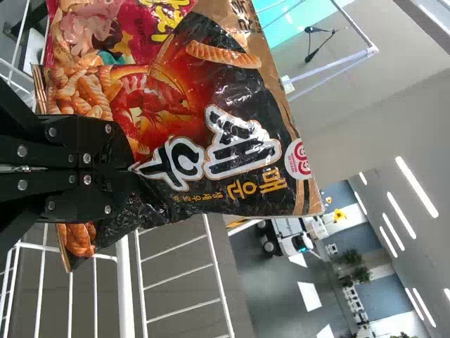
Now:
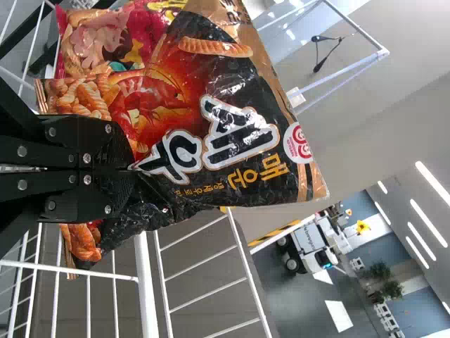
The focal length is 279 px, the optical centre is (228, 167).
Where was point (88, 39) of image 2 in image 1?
[78, 27]
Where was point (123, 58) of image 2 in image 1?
[112, 48]
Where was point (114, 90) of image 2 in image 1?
moved
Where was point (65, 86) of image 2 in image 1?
moved
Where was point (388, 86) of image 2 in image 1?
[375, 83]
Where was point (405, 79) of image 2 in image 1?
[391, 78]
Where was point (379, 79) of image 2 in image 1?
[367, 75]
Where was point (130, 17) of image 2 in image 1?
[121, 9]
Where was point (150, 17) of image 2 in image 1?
[141, 11]
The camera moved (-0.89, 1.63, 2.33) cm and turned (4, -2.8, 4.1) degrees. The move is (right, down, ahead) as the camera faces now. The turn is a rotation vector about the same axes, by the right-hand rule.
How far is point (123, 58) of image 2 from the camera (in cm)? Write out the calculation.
Match in image 1: (112, 48)
Lens distortion: small
With the camera's turn undone = (112, 48) rotated by (-4, 2.8, -4.1) degrees = (123, 80)
Parallax in y = 80 − 58 = 22 px
Pixels from centre = 80 − 167 = -87 px
Depth = (focal length × move down − pixels from centre × move ahead) ÷ parallax = (279 × 1.63 − (-87) × 2.33) ÷ 22 = (454.77 − (-202.71)) ÷ 22 = 657.48 ÷ 22 = 29.9 cm
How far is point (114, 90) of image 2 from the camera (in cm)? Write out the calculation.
Match in image 1: it moved, so can't triangulate
Estimated depth ≈ 21.8 cm
